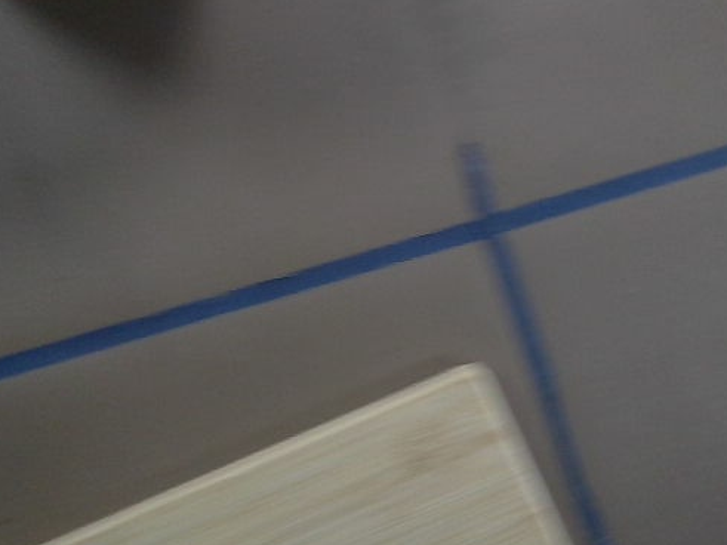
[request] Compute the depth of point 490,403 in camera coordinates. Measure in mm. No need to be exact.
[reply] 312 mm
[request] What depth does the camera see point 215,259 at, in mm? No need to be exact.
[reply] 310 mm
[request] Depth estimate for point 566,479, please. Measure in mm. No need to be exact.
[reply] 319 mm
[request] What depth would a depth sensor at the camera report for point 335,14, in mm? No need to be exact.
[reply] 309 mm
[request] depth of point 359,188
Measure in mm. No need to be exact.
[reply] 312 mm
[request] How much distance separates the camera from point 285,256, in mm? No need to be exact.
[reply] 312 mm
